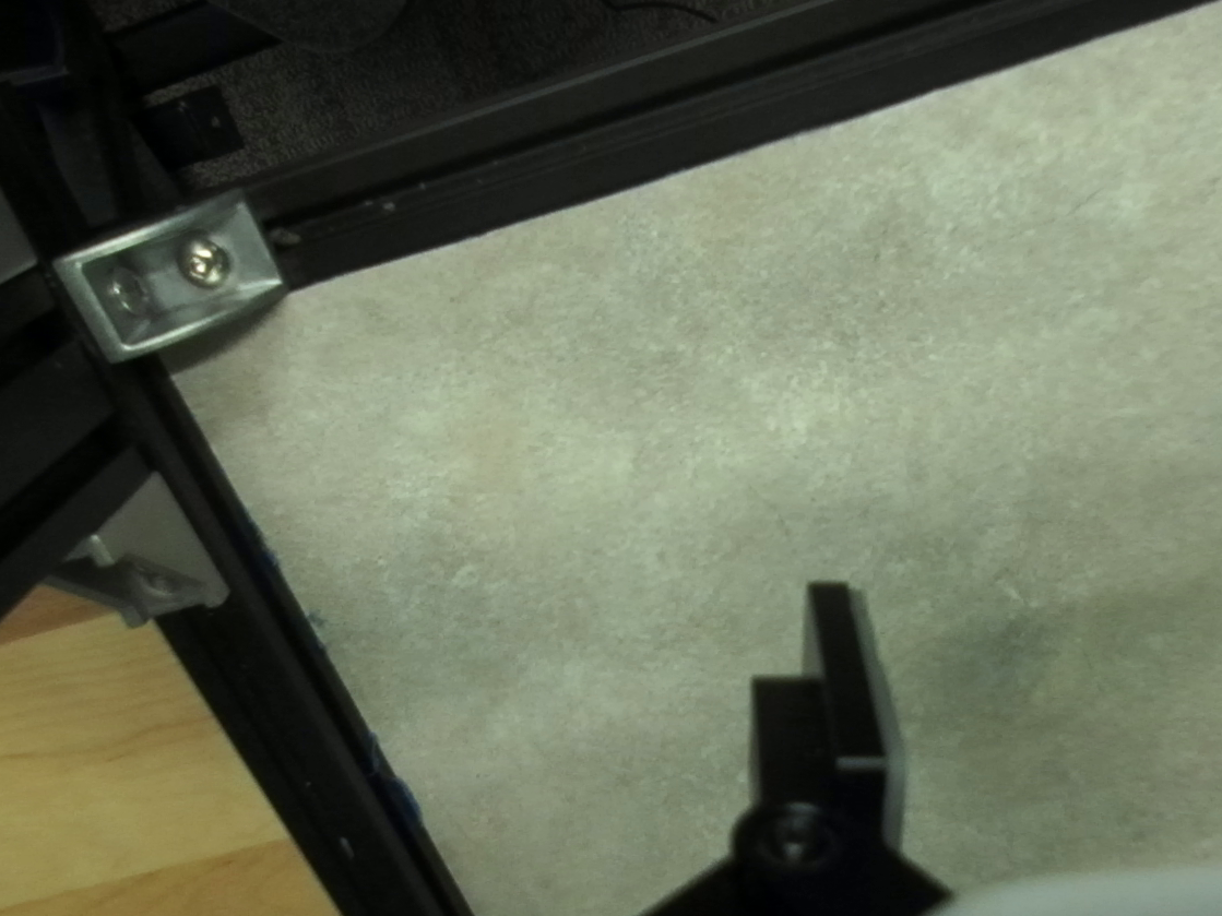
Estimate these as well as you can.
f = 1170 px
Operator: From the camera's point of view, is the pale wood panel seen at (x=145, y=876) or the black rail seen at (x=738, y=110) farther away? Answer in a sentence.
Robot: When the black rail seen at (x=738, y=110) and the pale wood panel seen at (x=145, y=876) are compared by camera distance, the farther is the pale wood panel.
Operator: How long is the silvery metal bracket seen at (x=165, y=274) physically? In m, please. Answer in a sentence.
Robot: A ruler laid along the silvery metal bracket seen at (x=165, y=274) would read about 0.035 meters.
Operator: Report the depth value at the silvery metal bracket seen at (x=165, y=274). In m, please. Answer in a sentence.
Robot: Relative to the camera, the silvery metal bracket seen at (x=165, y=274) sits at a depth of 0.213 meters.
